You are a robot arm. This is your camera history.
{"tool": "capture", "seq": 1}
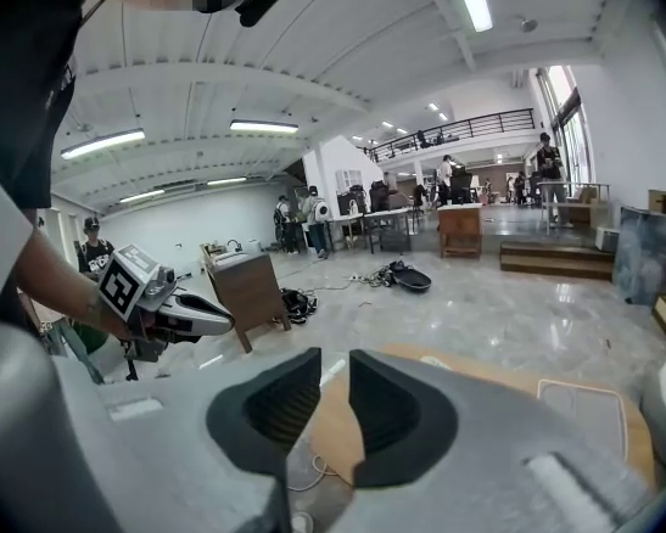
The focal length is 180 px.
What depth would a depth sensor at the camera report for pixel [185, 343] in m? ~1.67 meters
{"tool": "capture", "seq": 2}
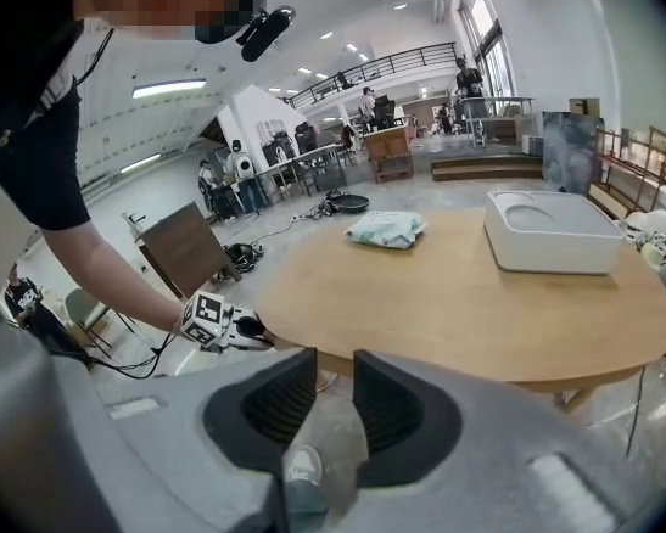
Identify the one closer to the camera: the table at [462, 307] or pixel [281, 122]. the table at [462, 307]
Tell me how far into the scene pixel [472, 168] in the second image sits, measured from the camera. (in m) ~1.89 meters
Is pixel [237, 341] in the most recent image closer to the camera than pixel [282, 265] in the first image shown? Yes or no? yes
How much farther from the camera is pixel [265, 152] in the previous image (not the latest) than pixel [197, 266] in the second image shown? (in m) 2.64 meters
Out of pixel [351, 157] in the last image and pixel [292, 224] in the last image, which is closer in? pixel [292, 224] in the last image
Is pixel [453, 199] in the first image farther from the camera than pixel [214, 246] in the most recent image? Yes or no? yes
